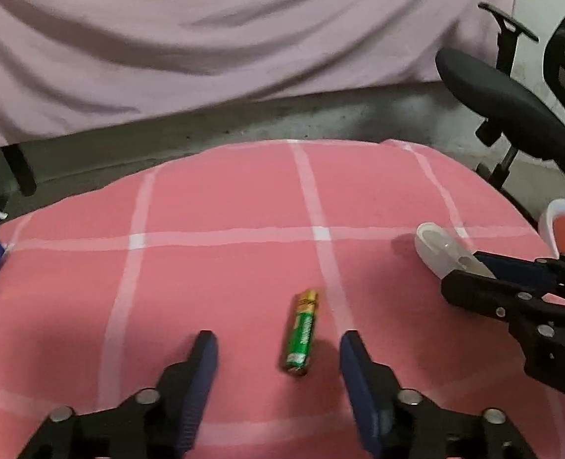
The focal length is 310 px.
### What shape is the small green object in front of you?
It is a thin, straight cylinder.

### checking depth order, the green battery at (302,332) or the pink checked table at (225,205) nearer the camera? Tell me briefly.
The green battery is the nearer one.

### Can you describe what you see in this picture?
A small, thin cylinder lies on a pink cloth with pale crossing lines, with black gripper fingers at the bottom and another black gripper holding a whitish object on the right.

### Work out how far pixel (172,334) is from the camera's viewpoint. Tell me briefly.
4.7 in or so.

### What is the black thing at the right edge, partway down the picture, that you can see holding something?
Another gripper

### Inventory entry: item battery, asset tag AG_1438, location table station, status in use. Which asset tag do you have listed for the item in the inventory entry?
AG_1438

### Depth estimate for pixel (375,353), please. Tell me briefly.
4.7 in from the camera.

